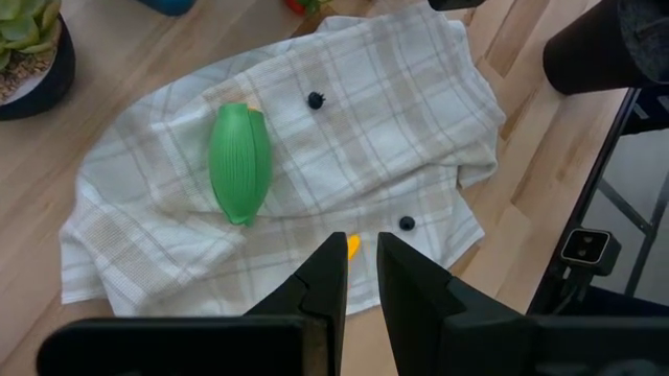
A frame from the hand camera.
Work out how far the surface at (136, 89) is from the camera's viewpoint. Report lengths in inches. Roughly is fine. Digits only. 11
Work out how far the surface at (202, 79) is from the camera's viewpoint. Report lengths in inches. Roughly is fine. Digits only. 11
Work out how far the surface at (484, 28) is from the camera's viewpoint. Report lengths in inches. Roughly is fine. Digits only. 16
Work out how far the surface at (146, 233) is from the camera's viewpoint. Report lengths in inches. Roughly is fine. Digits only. 9
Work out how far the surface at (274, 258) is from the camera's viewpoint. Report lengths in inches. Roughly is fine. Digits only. 12
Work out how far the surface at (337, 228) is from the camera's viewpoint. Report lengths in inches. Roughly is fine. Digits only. 13
